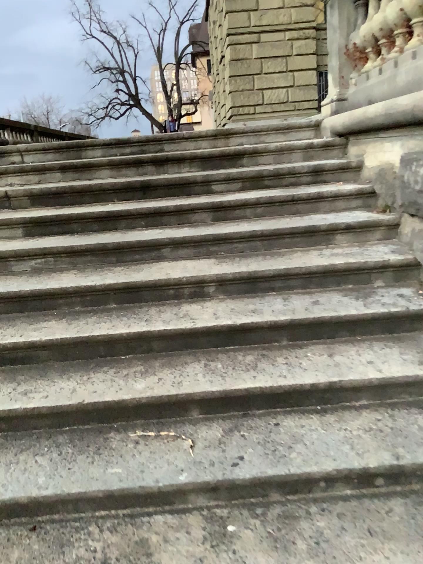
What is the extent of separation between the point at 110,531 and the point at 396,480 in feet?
3.22

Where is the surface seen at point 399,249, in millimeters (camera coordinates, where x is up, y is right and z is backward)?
(139, 976, -2416)

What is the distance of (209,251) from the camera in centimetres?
256

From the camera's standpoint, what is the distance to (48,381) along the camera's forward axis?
1.93 m

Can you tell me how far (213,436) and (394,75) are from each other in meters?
2.35

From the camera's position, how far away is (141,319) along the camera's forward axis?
2145mm

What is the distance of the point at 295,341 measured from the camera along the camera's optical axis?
2.09 m

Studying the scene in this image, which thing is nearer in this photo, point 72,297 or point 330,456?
point 330,456

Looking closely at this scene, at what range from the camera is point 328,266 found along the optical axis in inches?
92.9

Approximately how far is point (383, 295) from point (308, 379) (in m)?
0.65

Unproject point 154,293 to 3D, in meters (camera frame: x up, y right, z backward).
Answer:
(-0.09, -0.29, -2.40)

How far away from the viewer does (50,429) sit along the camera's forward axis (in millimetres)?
1806

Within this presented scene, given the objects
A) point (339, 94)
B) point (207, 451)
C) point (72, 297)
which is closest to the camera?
point (207, 451)

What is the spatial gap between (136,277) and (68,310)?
0.38 meters

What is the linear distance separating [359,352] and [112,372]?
105 cm

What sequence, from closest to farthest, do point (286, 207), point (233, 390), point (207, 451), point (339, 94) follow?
point (207, 451) → point (233, 390) → point (286, 207) → point (339, 94)

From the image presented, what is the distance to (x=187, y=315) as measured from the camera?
7.09 feet

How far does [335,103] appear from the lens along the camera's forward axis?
12.6 feet

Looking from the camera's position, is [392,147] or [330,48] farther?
[330,48]

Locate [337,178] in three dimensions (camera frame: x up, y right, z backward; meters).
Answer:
(0.65, 0.84, -3.09)

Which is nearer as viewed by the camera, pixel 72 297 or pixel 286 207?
pixel 72 297

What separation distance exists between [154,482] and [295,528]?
0.48 meters

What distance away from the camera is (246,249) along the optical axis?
100 inches
